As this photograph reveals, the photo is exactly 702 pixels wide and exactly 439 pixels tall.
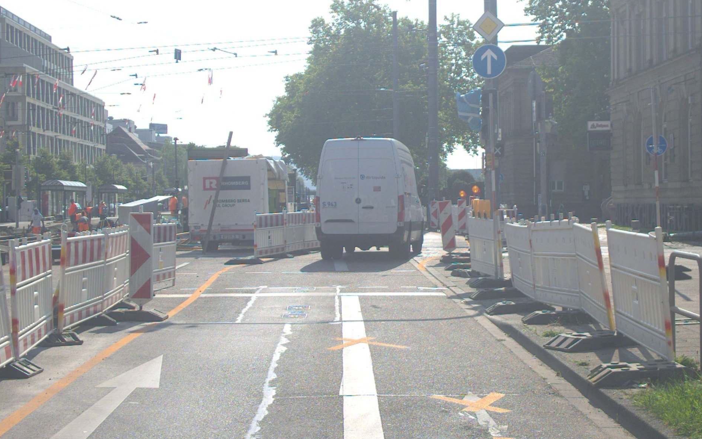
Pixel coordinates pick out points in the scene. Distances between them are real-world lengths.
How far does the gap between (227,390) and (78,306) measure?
12.5 ft

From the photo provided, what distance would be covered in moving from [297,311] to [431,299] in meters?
2.60

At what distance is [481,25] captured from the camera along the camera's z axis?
71.5ft

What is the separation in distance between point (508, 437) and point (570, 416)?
2.48ft

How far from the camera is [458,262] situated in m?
25.9

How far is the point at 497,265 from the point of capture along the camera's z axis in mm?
21228

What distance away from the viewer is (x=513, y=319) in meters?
14.2

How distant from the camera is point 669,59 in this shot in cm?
4681

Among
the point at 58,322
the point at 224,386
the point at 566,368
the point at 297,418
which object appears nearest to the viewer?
the point at 297,418

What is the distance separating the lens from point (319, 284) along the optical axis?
20526mm

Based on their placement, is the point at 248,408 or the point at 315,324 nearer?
the point at 248,408

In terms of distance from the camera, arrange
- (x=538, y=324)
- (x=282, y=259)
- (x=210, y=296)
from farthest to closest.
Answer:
1. (x=282, y=259)
2. (x=210, y=296)
3. (x=538, y=324)

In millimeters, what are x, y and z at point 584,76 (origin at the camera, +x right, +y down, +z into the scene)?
(13242, -8050, 72606)

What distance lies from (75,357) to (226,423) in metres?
3.50

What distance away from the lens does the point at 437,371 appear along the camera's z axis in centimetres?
1062

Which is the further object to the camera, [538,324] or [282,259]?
[282,259]

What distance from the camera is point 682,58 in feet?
144

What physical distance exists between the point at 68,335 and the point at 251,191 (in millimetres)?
20726

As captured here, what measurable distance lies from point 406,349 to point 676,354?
3.21 meters

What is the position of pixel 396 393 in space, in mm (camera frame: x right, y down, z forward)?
(341, 1292, 9543)

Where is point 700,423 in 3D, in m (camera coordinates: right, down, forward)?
(2.02, 1.17, 7.41)

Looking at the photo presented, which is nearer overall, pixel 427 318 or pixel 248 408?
pixel 248 408

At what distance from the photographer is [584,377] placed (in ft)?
32.7
